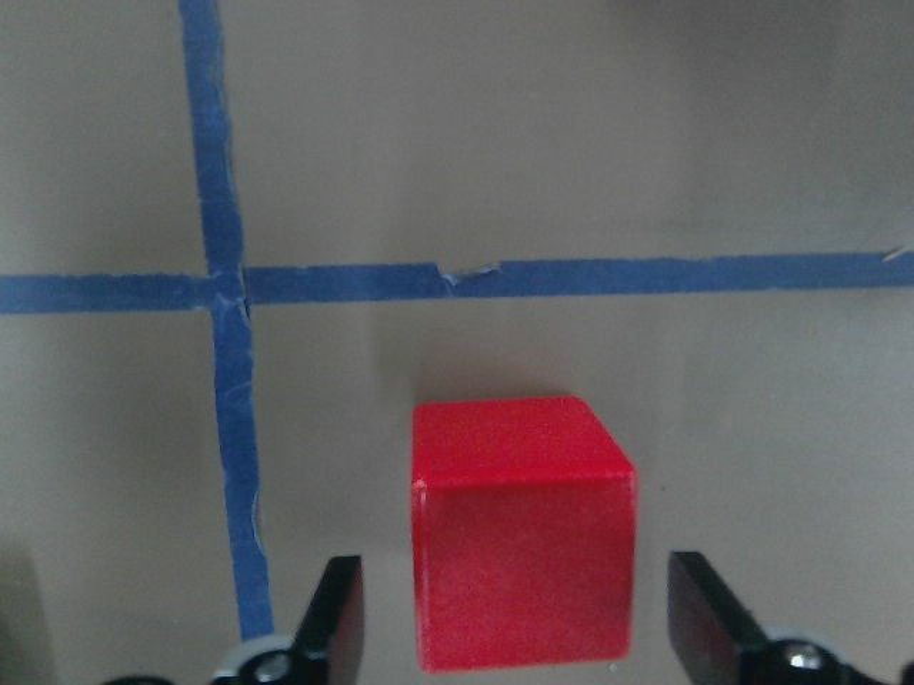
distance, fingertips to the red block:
33 millimetres
